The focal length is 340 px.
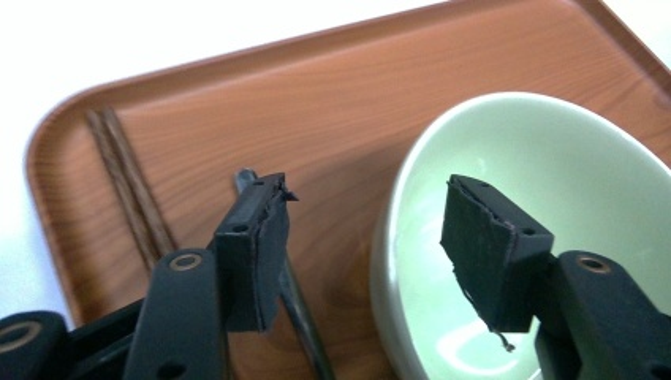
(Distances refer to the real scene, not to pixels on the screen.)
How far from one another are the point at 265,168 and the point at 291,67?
0.06 metres

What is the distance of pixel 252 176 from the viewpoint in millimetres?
152

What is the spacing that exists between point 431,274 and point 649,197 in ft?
0.28

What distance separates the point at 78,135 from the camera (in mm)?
141

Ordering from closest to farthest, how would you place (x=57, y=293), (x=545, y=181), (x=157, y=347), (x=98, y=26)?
(x=157, y=347) < (x=57, y=293) < (x=545, y=181) < (x=98, y=26)

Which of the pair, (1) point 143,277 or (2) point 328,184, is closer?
(1) point 143,277

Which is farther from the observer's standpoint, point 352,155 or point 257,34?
point 257,34

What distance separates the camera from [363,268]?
0.15m

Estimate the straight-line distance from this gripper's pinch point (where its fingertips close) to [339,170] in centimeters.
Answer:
5.4

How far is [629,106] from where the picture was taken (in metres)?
0.24

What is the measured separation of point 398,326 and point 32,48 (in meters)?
0.20

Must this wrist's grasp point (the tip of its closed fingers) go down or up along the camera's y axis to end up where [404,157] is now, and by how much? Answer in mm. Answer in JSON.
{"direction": "up", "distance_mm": 24}

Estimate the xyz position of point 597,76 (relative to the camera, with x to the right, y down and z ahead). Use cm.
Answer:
(18.8, -8.2, 24.4)

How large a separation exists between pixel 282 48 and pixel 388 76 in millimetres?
61

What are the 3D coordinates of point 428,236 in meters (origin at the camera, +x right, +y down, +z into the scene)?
(0.043, 0.022, 0.161)

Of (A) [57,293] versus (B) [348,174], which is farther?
(B) [348,174]

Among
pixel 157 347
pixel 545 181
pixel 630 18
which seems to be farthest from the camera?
pixel 630 18

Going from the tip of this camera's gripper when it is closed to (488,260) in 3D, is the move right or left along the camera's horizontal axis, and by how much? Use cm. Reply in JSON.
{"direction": "right", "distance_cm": 2.7}

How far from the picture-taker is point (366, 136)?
0.577 feet

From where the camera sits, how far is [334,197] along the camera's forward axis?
0.16m

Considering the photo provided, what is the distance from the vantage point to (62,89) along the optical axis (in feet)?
0.50

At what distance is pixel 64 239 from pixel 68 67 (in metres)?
0.09

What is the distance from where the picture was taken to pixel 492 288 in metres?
0.08

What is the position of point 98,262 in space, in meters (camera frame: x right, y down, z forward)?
(-0.087, 0.026, 0.125)

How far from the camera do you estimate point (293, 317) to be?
13.3cm

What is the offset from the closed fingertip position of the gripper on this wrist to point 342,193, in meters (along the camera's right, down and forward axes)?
(-0.006, -0.006, 0.046)

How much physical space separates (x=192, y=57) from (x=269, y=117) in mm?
54
